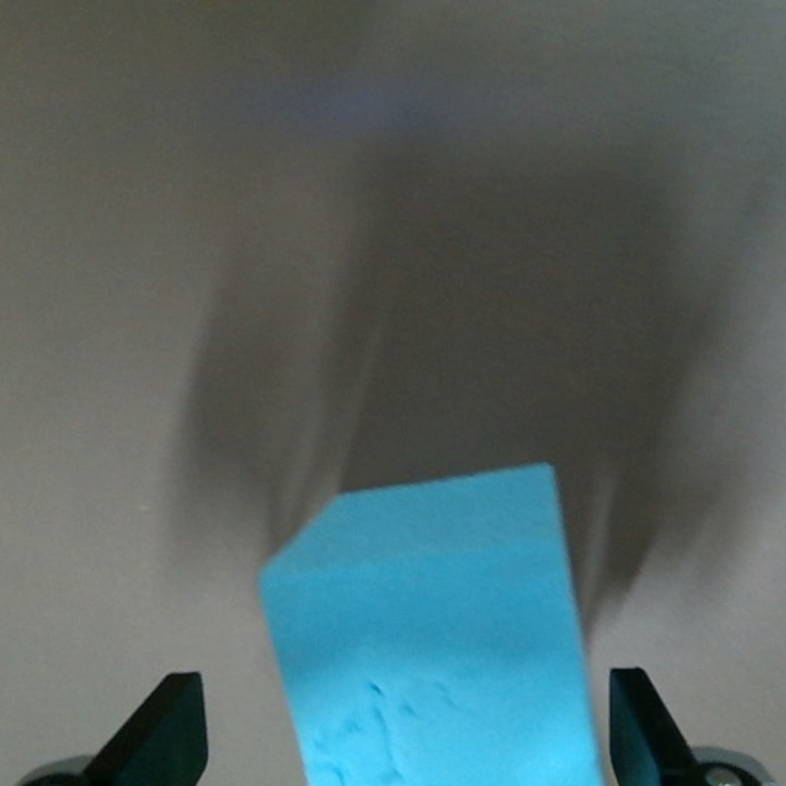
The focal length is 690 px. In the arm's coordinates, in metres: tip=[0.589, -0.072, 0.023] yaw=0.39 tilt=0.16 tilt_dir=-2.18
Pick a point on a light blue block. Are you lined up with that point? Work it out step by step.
Light blue block: pixel (420, 605)
Going straight down, the gripper lands at: (408, 680)
Gap right in the picture: about 0.009 m
Gap up in the picture: about 0.034 m
Picture right, in the arm's axes = (cos(yaw), sin(yaw)) = (cos(0.39), sin(0.39)) = (0.925, 0.380)
Picture up, in the arm's axes = (-sin(yaw), cos(yaw)) = (-0.380, 0.925)
Move = gap right * picture right + gap up * picture up = 0.009 * (0.925, 0.380) + 0.034 * (-0.380, 0.925) = (-0.005, 0.035) m
Goal = tip + move = (0.589, -0.072) + (-0.005, 0.035) = (0.584, -0.037) m
Distance to move = sqrt((-0.005)^2 + 0.035^2) = 0.035 m
Lined up (within 0.02 m)? 0.035 >= 0.02, so no
